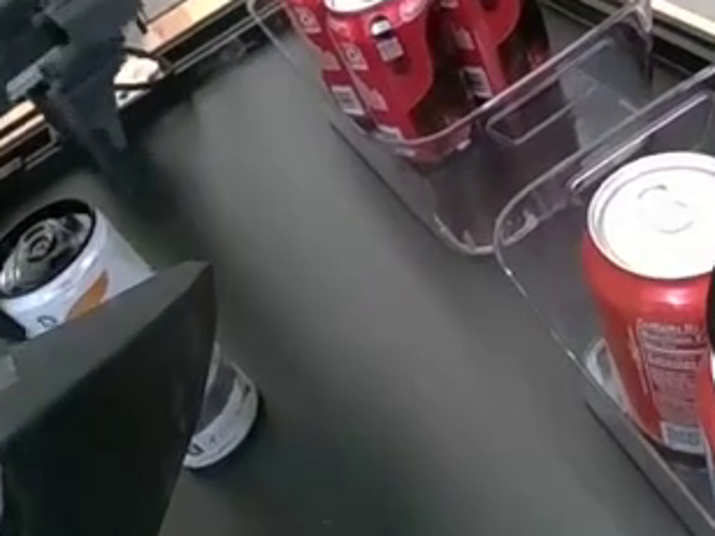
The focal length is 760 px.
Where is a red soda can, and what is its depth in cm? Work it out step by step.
Position in the image: (386, 29)
Edges: (354, 75), (447, 43)
Span in pixels = sqrt((447 - 354)^2 + (75 - 43)^2) = 98 px
Physical span: about 5.9 cm
Depth = focal length * physical span / span in pixels = 760 * 5.9 / 98 = 45.8 cm
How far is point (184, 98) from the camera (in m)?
0.704
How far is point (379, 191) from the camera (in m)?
0.511
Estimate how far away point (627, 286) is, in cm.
24.4
